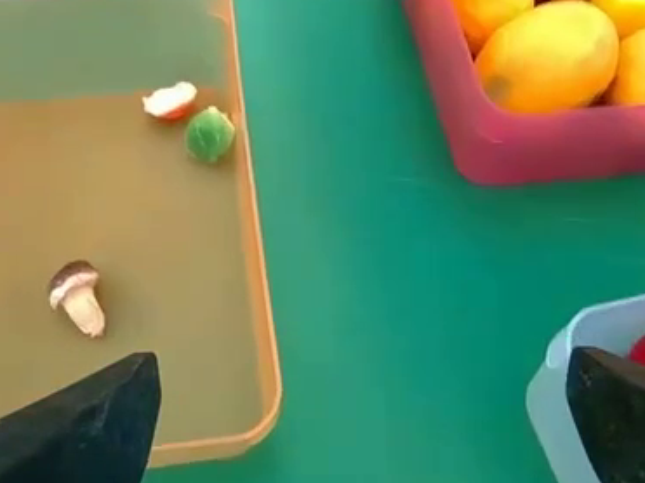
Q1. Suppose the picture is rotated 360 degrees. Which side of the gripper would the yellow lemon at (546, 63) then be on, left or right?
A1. Right

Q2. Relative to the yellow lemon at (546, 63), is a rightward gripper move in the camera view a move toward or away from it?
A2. Toward

